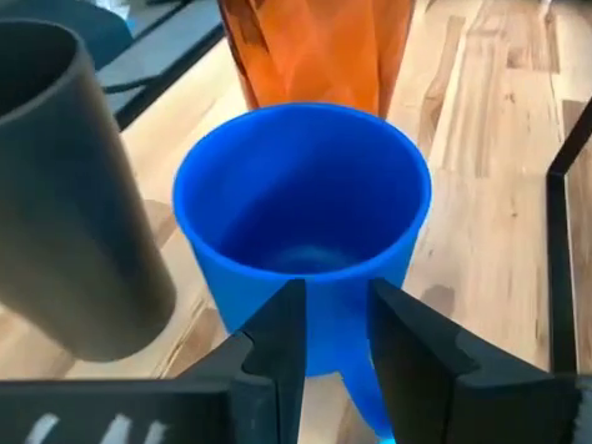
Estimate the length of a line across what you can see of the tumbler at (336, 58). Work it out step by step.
Actual size ≈ 7.5 cm
Edges: (234, 58), (401, 58)
Size in pixels = 401 − 234 = 167 px
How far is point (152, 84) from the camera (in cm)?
36.3
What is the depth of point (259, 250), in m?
0.209
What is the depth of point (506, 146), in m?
0.290
